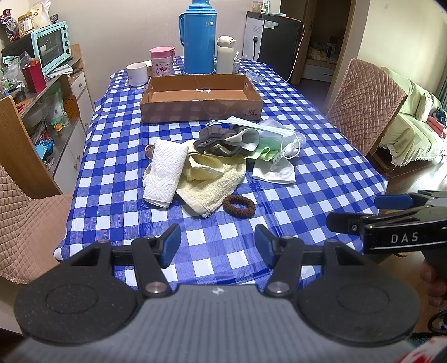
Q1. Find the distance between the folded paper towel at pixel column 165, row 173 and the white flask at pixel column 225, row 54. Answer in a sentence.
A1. The folded paper towel at pixel column 165, row 173 and the white flask at pixel column 225, row 54 sit about 59 centimetres from each other.

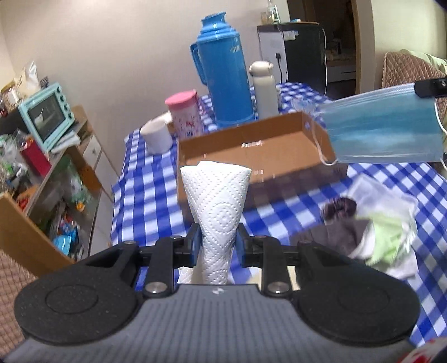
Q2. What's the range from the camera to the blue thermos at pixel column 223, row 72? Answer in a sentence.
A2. The depth at the blue thermos at pixel column 223, row 72 is 52 centimetres.

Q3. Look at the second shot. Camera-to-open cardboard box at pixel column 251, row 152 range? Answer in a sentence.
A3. Along the camera's viewing axis, the open cardboard box at pixel column 251, row 152 is 52 centimetres out.

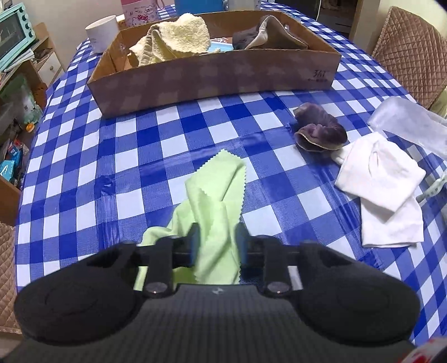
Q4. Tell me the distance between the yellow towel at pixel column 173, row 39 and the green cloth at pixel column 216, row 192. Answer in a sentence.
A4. As the crow flies, the yellow towel at pixel column 173, row 39 to the green cloth at pixel column 216, row 192 is 22 centimetres.

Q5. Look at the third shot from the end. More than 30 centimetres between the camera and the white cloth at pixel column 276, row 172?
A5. yes

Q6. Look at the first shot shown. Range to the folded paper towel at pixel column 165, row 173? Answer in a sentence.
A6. The camera sees the folded paper towel at pixel column 165, row 173 at a depth of 36 centimetres.

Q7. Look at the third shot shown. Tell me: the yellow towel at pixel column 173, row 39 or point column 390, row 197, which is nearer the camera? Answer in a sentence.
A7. The nearer to the camera, of the yellow towel at pixel column 173, row 39 and point column 390, row 197, is point column 390, row 197.

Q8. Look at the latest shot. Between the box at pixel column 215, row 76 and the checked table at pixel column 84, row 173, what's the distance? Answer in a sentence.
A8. Between the box at pixel column 215, row 76 and the checked table at pixel column 84, row 173, the distance is 20 centimetres.

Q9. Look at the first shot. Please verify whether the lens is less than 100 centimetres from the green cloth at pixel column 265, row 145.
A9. yes

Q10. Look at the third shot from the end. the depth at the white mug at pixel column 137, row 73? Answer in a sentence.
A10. Relative to the camera, the white mug at pixel column 137, row 73 sits at a depth of 69 centimetres.

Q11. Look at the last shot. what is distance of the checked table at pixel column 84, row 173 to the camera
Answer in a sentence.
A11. From the look of it, the checked table at pixel column 84, row 173 is 21 centimetres from the camera.

